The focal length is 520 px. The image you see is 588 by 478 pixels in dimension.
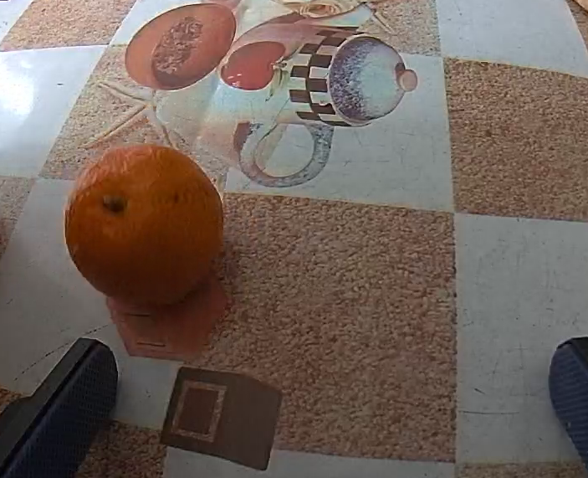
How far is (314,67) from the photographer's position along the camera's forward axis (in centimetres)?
16.5

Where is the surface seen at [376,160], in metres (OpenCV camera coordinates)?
(0.023, -0.022, 0.143)

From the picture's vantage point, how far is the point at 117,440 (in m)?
0.106

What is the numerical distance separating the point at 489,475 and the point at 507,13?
16.9 cm

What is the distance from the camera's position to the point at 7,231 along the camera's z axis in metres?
0.137

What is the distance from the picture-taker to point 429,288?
0.122 metres

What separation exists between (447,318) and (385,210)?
34 mm

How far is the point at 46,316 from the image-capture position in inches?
4.84

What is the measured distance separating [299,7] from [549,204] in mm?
119

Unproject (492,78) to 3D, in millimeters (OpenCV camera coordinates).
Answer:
(67, -54, 159)

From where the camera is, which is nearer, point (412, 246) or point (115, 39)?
point (412, 246)

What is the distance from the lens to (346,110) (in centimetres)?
15.4

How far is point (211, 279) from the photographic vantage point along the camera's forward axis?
4.98 inches

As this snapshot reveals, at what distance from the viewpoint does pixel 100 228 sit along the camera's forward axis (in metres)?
0.106

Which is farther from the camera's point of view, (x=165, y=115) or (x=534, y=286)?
(x=165, y=115)

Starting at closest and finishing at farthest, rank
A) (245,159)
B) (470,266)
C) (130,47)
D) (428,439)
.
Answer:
(428,439) < (470,266) < (245,159) < (130,47)

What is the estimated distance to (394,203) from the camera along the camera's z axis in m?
0.135

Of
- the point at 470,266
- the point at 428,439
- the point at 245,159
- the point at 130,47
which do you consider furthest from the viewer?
the point at 130,47

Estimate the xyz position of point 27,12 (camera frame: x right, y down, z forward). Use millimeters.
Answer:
(-128, -102, 201)

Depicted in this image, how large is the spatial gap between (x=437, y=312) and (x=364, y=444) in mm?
36

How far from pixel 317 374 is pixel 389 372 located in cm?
1.6

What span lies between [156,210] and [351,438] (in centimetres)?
6.4

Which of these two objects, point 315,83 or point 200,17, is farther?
point 200,17
